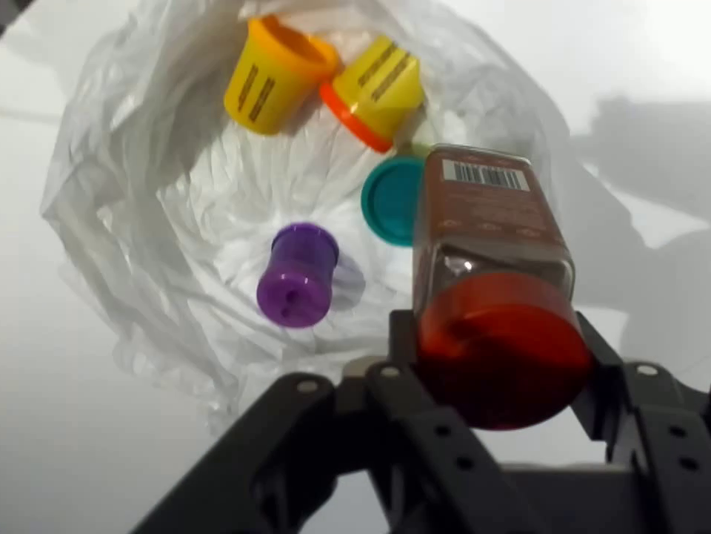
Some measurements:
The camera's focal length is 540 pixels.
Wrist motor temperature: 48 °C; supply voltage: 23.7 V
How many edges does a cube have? A cube has 12 edges.
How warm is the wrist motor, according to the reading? The wrist motor is at 48 °C.
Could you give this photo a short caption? A black gripper holds a red-capped container above a plastic bag with small colourful tubs in it.
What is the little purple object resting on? The purple object is resting on the crumpled white plastic bag.
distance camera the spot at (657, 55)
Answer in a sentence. The image puts the spot at (657, 55) at a depth of 27.9 cm.
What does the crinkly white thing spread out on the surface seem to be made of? It seems to be made of thin plastic.
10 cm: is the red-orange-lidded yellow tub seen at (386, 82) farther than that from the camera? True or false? True.
